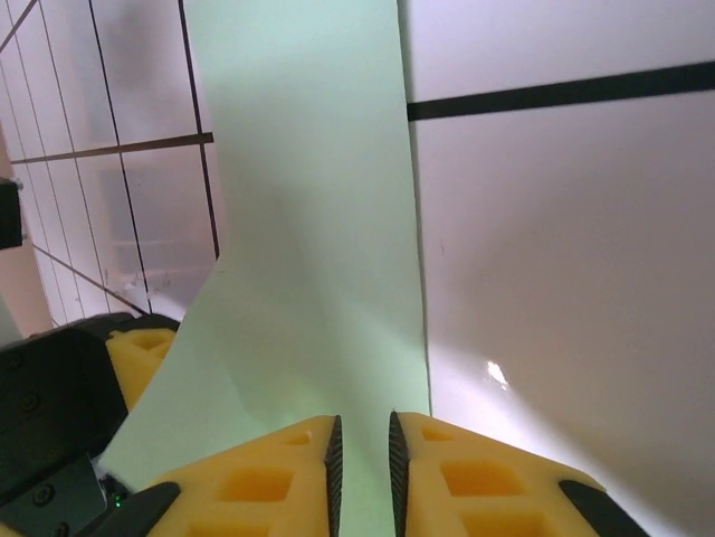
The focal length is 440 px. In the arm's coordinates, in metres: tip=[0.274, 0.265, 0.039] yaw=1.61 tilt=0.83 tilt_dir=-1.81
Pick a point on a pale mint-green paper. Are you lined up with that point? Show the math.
Pale mint-green paper: pixel (302, 329)
Where the gripper would land if lowered straight down: (446, 388)
Offset right in the image ≈ -0.059 m
Offset up in the image ≈ -0.001 m
Image right, in the arm's axes = (cos(yaw), sin(yaw)) = (cos(1.61), sin(1.61)) = (-0.039, 0.999)
Image up, in the arm's axes = (-sin(yaw), cos(yaw)) = (-0.999, -0.039)
Move = offset right × image right + offset up × image up = -0.059 × (-0.039, 0.999) + (-0.001) × (-0.999, -0.039) = (0.003, -0.059) m
Target = tip + move = (0.274, 0.265) + (0.003, -0.059) = (0.277, 0.206) m
Distance to move = √(0.003² + (-0.059)²) = 0.059 m
Lined up (within 0.02 m)? 0.059 ≥ 0.02, so no
